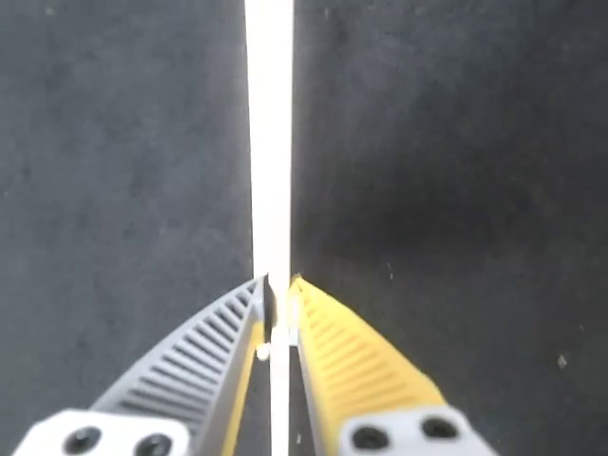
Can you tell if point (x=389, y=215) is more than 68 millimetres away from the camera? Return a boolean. True
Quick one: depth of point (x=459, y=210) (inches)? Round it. About 6 inches.
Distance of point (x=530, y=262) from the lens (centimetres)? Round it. About 15 centimetres.
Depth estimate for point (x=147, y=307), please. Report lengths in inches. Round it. About 6 inches.
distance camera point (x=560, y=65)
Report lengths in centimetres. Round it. About 12 centimetres.
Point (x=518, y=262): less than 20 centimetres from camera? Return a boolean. True
